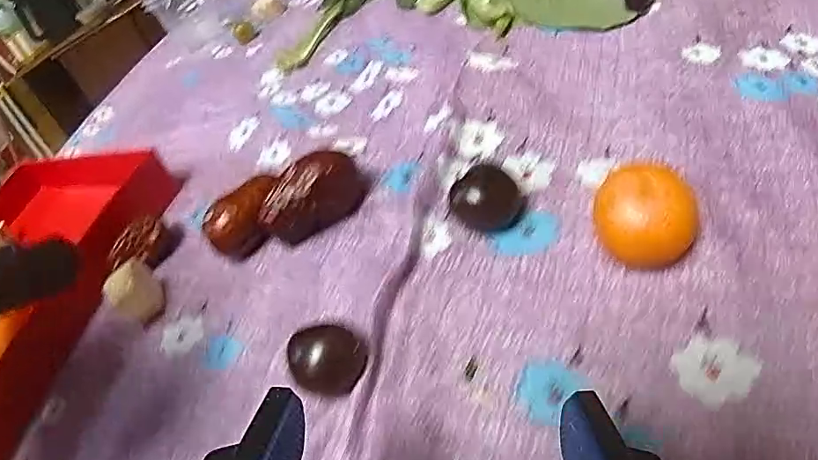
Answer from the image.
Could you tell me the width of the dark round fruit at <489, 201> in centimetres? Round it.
3 cm
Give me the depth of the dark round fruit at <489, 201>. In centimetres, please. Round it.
20 cm
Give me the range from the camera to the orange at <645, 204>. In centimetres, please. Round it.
16 cm
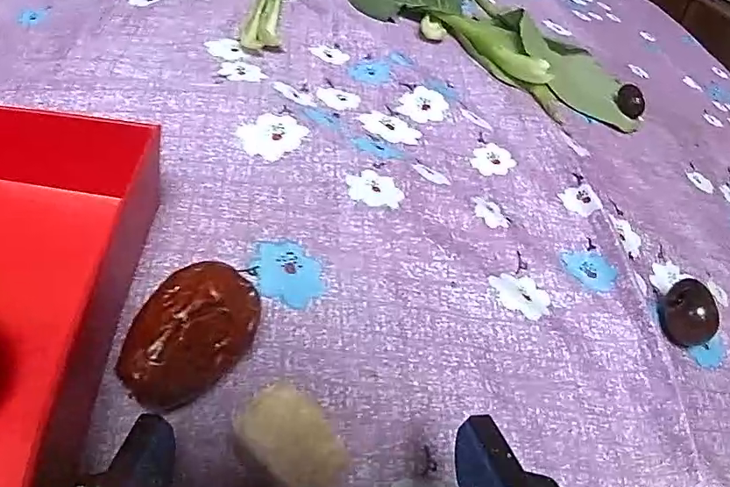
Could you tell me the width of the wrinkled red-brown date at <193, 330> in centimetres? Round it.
3 cm
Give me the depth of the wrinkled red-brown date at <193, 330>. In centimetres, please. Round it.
13 cm
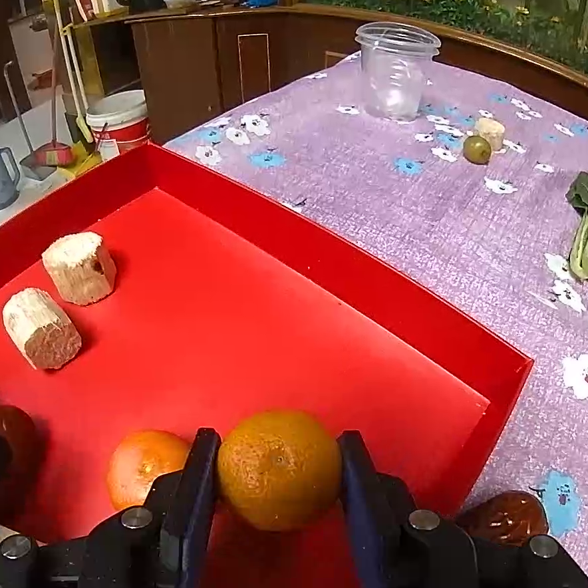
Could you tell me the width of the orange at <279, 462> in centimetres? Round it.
3 cm
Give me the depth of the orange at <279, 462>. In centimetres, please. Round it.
10 cm
